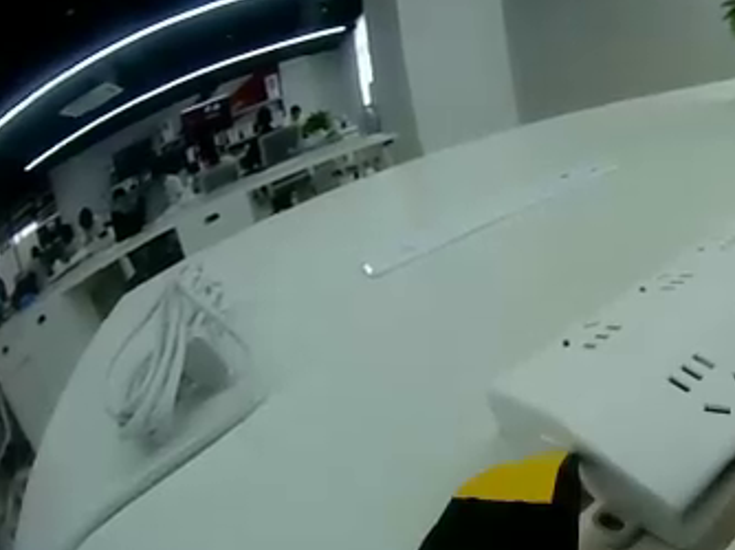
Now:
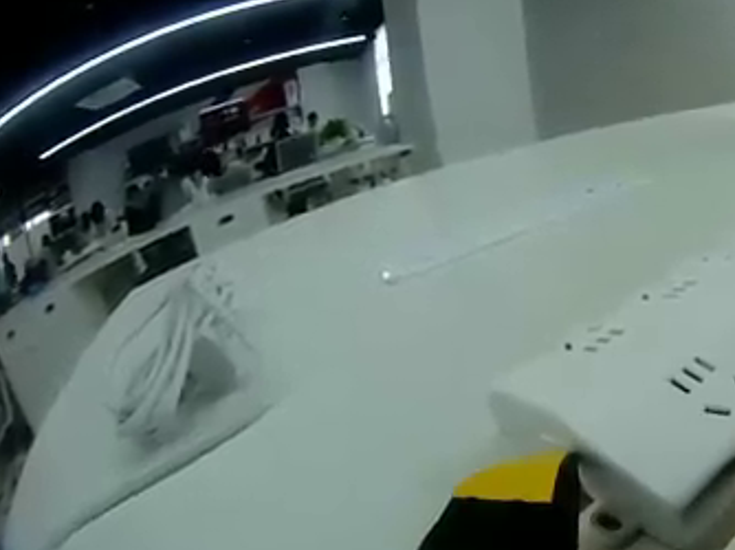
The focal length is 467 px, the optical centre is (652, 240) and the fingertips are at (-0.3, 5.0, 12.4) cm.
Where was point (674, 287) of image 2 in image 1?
[671, 279]
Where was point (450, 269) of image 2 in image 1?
[430, 259]
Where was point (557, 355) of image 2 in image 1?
[555, 352]
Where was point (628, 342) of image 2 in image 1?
[626, 338]
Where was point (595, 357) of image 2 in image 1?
[593, 354]
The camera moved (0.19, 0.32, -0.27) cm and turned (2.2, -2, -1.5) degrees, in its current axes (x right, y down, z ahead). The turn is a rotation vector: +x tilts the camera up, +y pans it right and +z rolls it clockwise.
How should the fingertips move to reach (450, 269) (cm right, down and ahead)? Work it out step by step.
Same point in image 1: (430, 259)
Lens distortion: too large to triangulate
Estimated depth ~ 33.8 cm
Right of the camera ~ -15.7 cm
Down from the camera ~ 2.3 cm
From the fingertips = (right, down, depth) - fingertips = (-15.7, 2.3, 33.8) - (-0.3, 5.0, 12.4) = (-15.4, -2.7, 21.4) cm
Would the fingertips close on that exact spot? no
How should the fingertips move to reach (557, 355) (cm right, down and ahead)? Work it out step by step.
Same point in image 1: (555, 352)
Lens distortion: small
With the camera's turn undone = (555, 352) rotated by (-2.2, 2, 1.5) degrees = (568, 368)
Shift in y = 368 - 355 = 13 px
Pixels from centre = 368 - 240 = 128 px
Depth = (focal length * move down - pixels from centre * move ahead) / shift = (467 * 0.32 - 128 * (-0.27)) / 13 = (149.44 - (-34.56)) / 13 = 184 / 13 = 14.2 cm
Right of the camera ~ -3.0 cm
Down from the camera ~ 3.6 cm
From the fingertips = (right, down, depth) - fingertips = (-3.0, 3.6, 14.2) - (-0.3, 5.0, 12.4) = (-2.7, -1.4, 1.8) cm
Would the fingertips close on that exact spot? no
